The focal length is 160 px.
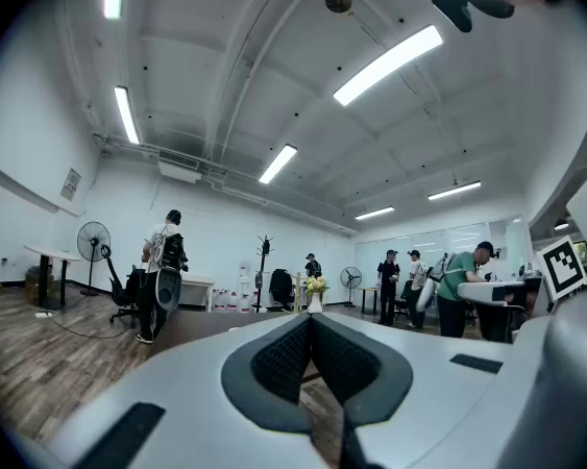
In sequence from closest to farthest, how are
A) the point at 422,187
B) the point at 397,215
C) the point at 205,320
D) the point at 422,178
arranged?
the point at 205,320
the point at 422,178
the point at 422,187
the point at 397,215

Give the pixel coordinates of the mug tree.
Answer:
[298, 292]

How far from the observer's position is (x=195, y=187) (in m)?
3.389

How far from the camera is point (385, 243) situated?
4.672 metres

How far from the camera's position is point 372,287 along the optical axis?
15.097 ft

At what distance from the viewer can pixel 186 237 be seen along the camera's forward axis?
314.1cm

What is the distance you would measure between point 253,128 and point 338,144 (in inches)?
67.99

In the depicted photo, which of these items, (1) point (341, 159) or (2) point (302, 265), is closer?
(1) point (341, 159)

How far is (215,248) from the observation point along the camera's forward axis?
3.433m

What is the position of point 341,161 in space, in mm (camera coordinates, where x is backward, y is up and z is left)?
(-3378, 1731, -1102)

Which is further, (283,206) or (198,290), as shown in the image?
(283,206)

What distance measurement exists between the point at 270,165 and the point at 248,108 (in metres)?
1.061

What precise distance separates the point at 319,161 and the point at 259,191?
172.7 cm

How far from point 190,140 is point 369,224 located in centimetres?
580.6

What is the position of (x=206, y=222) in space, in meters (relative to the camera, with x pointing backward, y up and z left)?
(-3.435, 0.277, 2.007)

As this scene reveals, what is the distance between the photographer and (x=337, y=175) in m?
3.755

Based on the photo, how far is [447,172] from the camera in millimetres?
2807

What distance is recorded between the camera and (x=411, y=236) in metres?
3.986
